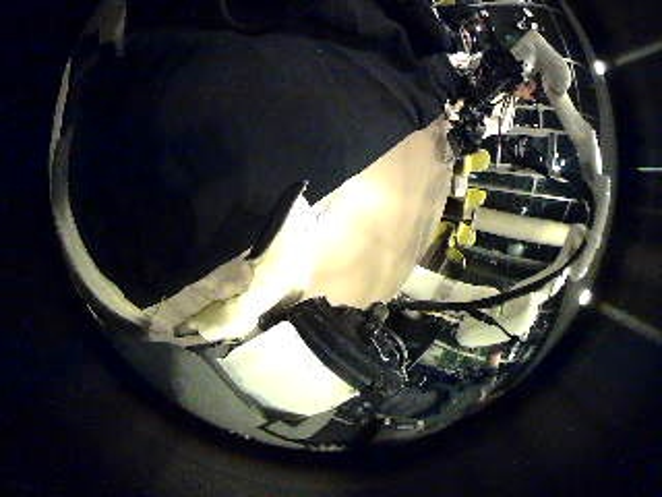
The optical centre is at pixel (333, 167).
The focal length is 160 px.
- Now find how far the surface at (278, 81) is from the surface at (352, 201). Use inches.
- 5.0 inches.
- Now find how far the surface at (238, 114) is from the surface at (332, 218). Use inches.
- 4.5 inches.
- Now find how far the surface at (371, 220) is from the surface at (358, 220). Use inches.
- 0.9 inches.
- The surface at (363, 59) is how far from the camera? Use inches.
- 5.5 inches.
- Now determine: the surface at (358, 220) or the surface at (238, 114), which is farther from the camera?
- The surface at (358, 220).
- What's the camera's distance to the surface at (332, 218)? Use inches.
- 5.6 inches.
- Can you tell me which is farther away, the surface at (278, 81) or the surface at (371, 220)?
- The surface at (371, 220).
